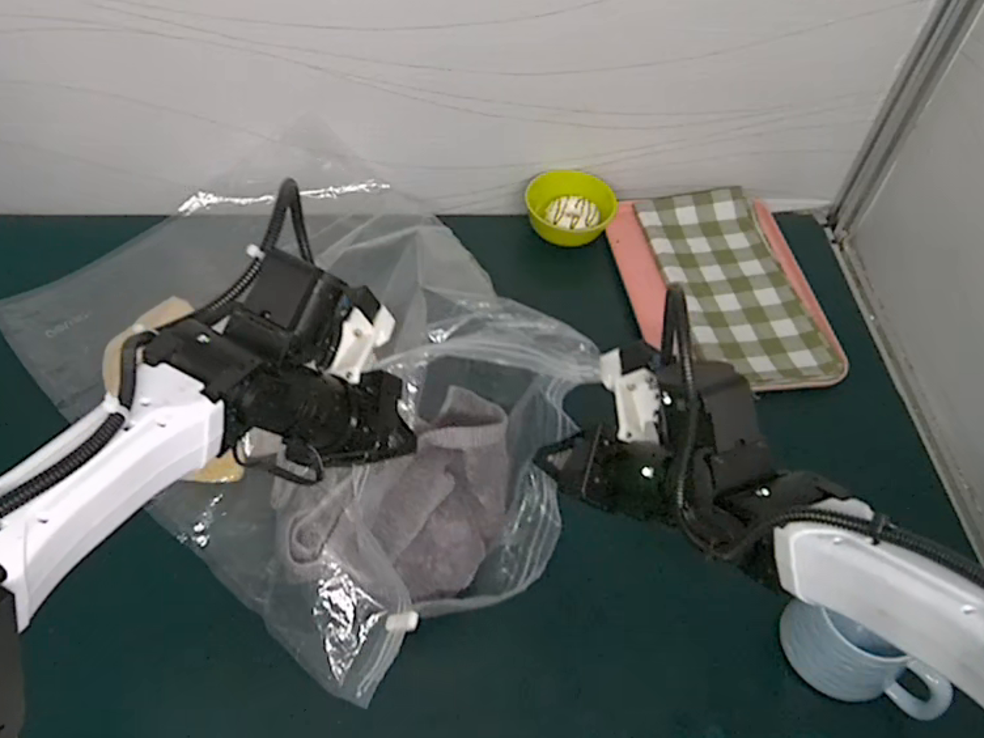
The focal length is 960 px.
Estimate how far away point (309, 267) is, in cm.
67.0
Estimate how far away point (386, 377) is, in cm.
74.2
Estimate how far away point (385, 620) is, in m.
0.79
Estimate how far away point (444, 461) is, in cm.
86.5
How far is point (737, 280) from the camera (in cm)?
117.3
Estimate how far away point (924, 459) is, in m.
1.02
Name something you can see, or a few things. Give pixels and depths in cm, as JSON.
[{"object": "green small bowl", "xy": [567, 207], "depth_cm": 121.3}]
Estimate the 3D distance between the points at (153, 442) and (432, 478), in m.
0.36
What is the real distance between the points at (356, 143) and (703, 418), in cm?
61.3
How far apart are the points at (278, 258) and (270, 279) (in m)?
0.02
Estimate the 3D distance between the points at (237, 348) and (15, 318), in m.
0.57
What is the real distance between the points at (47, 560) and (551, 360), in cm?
46.0
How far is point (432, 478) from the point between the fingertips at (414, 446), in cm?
4.8
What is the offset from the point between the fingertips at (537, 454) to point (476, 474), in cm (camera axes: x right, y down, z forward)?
-5.7, 1.7, -0.6
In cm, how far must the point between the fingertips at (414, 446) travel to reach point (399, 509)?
6.7
